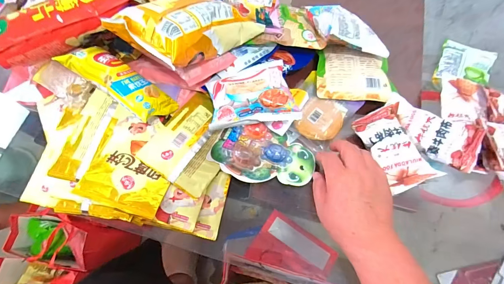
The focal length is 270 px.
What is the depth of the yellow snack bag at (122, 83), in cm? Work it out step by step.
Endpoints: (73, 51), (168, 115)
Physical span: about 15.9 cm
Span in the image = sqrt((168 - 73)^2 + (115 - 51)^2) = 115 px
Distance = focal length * physical span / span in the image = 270 * 15.9 / 115 = 37.3 cm
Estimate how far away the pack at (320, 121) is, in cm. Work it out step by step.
Endpoints: (333, 100), (309, 139)
Physical span: about 7.1 cm
Span in the image = sqrt((333 - 309)^2 + (139 - 100)^2) = 46 px
Distance = focal length * physical span / span in the image = 270 * 7.1 / 46 = 41.7 cm
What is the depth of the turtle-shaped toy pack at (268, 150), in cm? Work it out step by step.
Endpoints: (210, 151), (315, 158)
Physical span: about 15.7 cm
Span in the image = sqrt((315 - 210)^2 + (158 - 151)^2) = 105 px
Distance = focal length * physical span / span in the image = 270 * 15.7 / 105 = 40.4 cm
